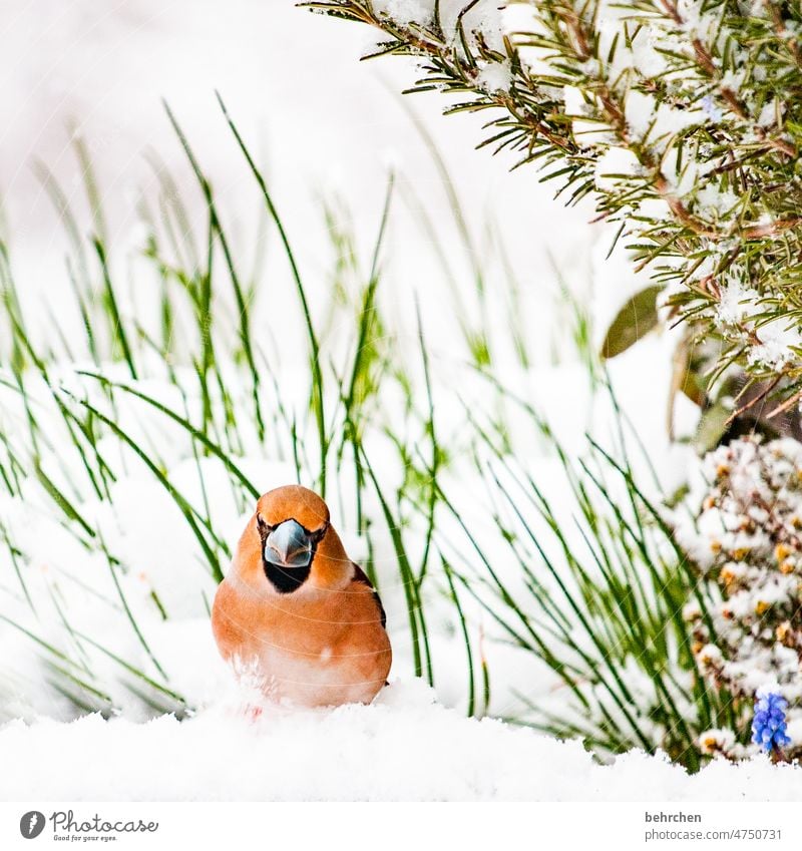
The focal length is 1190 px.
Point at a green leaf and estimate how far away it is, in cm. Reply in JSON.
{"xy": [632, 322], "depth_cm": 56.6}
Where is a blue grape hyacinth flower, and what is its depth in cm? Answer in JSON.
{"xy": [770, 722], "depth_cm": 55.3}
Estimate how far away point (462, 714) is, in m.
0.562
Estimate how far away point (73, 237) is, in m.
0.578
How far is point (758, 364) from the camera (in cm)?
50.4
